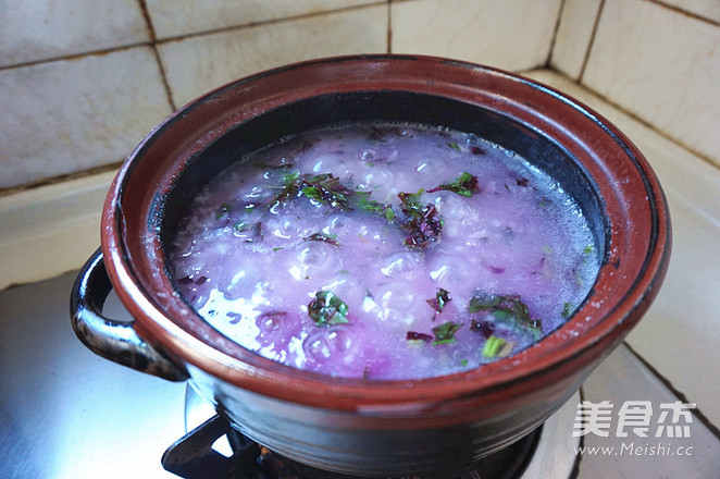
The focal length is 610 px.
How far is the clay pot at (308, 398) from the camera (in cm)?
22.5
